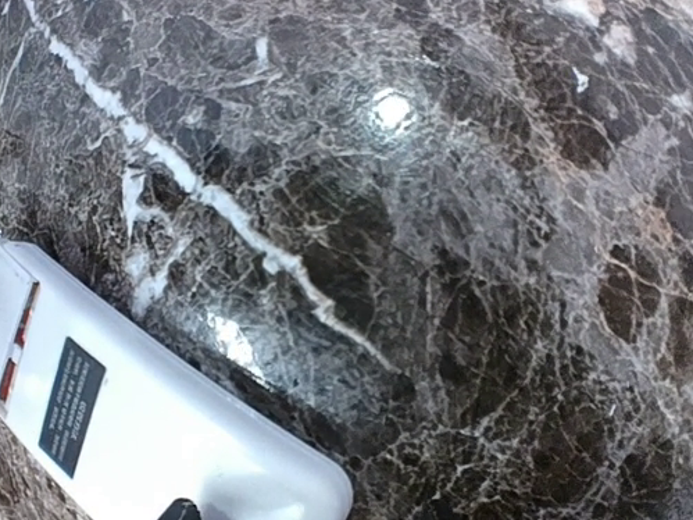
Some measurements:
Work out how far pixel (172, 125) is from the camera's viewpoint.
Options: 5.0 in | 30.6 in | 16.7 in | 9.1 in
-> 5.0 in
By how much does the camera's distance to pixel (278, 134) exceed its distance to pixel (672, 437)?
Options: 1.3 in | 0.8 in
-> 1.3 in
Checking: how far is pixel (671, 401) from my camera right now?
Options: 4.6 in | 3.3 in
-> 3.3 in
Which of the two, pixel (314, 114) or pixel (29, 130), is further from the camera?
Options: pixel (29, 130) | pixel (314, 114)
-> pixel (29, 130)
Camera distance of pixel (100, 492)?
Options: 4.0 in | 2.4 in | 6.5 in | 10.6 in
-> 4.0 in
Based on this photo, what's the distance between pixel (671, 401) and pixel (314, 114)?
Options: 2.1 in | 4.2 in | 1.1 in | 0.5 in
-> 4.2 in
